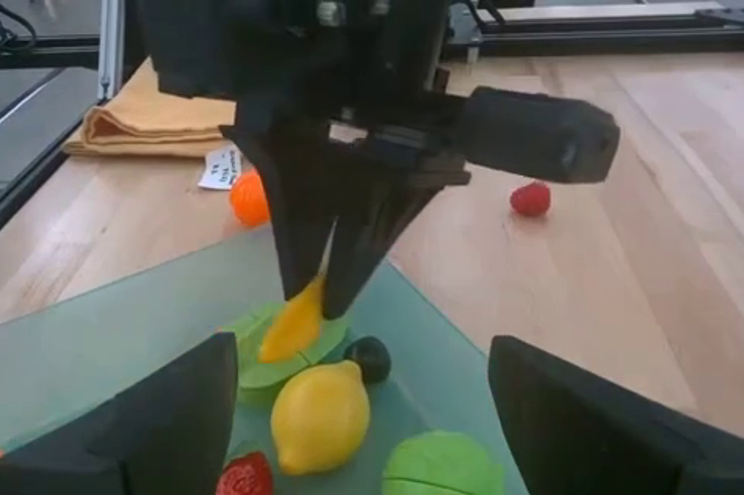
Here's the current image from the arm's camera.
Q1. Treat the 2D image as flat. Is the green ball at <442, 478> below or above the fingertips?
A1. below

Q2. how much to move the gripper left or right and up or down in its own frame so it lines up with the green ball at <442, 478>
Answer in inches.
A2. right by 1.3; down by 3.1

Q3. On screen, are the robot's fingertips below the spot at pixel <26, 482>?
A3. no

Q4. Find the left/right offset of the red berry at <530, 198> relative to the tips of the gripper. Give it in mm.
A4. right by 139

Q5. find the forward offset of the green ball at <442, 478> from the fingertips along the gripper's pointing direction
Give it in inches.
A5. 2.1

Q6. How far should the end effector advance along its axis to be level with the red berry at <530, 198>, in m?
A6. 0.263

